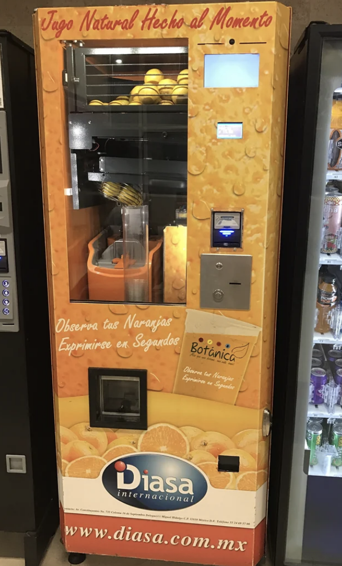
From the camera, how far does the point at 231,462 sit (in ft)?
6.20

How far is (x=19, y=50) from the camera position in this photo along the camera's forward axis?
72.8 inches

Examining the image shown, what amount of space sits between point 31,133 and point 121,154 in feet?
1.29

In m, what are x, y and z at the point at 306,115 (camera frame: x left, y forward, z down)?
(-0.47, 1.66, -0.58)

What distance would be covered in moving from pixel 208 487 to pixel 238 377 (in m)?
0.49

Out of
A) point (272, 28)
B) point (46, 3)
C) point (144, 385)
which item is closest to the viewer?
point (272, 28)

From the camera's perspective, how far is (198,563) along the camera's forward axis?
6.59 feet

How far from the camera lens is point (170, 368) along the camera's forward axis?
184 cm

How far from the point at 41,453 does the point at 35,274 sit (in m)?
0.83

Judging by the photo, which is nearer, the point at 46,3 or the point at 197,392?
the point at 197,392

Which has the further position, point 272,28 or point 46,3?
point 46,3

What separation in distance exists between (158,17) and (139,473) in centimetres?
171

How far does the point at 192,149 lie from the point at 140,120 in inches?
10.2

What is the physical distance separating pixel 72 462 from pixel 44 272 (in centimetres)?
83

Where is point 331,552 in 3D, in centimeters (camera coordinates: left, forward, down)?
(-69, 205, 116)

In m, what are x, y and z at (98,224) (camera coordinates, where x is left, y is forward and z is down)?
(0.32, 2.07, -0.25)

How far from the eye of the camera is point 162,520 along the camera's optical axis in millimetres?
1971

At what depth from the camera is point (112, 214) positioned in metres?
2.02

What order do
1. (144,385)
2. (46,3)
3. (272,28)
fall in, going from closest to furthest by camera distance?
(272,28), (144,385), (46,3)

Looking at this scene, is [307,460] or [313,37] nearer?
[313,37]

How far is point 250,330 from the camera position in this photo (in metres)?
1.77

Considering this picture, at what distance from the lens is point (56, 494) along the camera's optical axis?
239 cm

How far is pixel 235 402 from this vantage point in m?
1.83
